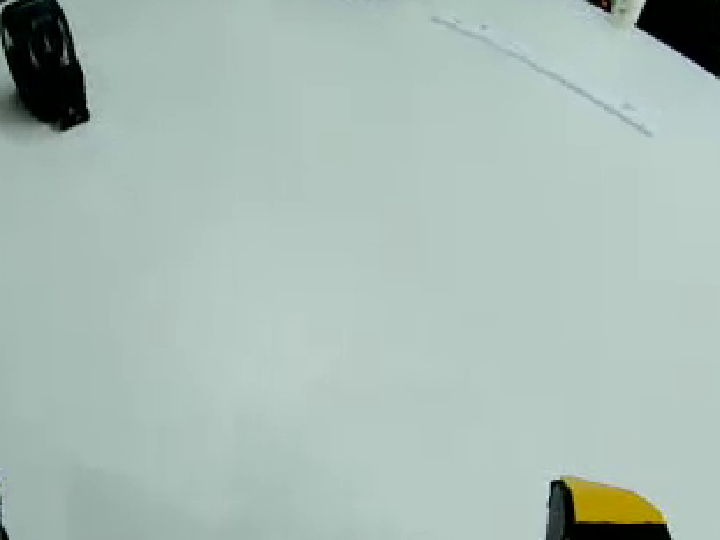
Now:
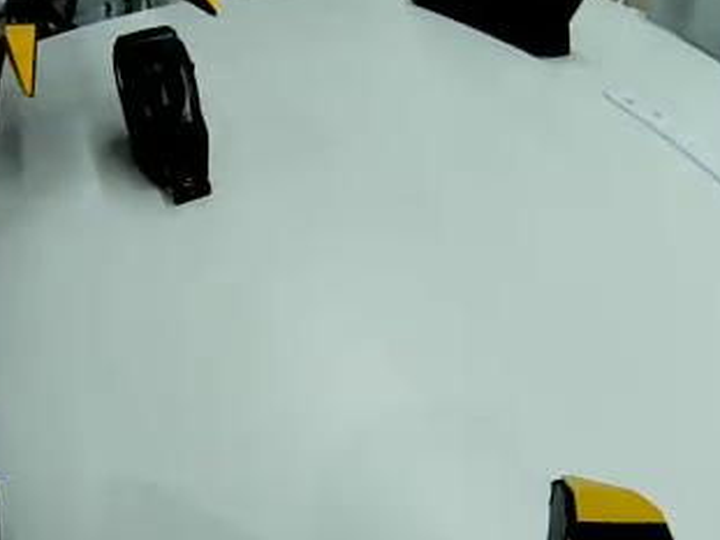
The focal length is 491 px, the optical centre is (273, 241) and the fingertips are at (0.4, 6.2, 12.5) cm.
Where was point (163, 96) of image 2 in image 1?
[46, 44]
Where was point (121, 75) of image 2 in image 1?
[9, 35]
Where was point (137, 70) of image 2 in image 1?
[24, 27]
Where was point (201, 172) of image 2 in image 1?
[80, 101]
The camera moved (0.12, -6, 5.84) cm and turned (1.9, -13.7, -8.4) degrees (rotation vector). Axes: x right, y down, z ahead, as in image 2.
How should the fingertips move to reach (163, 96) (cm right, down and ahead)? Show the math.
Match in image 1: (46, 44)
Lens distortion: too large to triangulate
Depth ≈ 28.2 cm
Right of the camera ≈ -6.6 cm
Down from the camera ≈ -8.7 cm
Offset = (right, down, depth) - fingertips = (-6.6, -8.7, 28.2) - (0.4, 6.2, 12.5) = (-7.0, -14.9, 15.7) cm
If I closed now, would that point be between the fingertips? no
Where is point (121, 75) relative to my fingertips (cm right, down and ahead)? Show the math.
Match in image 1: (9, 35)
Lens distortion: too large to triangulate
Depth ≈ 30.0 cm
Right of the camera ≈ -10.0 cm
Down from the camera ≈ -10.9 cm
Offset = (right, down, depth) - fingertips = (-10.0, -10.9, 30.0) - (0.4, 6.2, 12.5) = (-10.4, -17.1, 17.5) cm
If I closed now, would that point be between the fingertips? no
